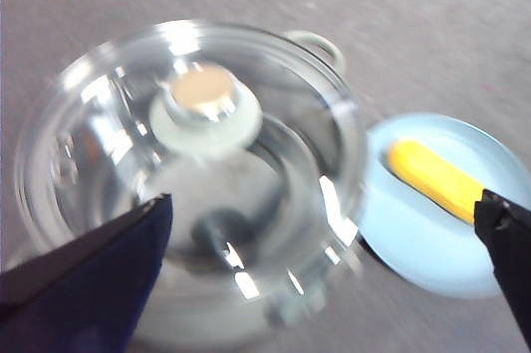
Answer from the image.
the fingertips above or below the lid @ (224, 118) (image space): below
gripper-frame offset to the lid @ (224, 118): left: 2.6 in, down: 1.3 in, forward: 6.3 in
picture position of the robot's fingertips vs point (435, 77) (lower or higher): lower
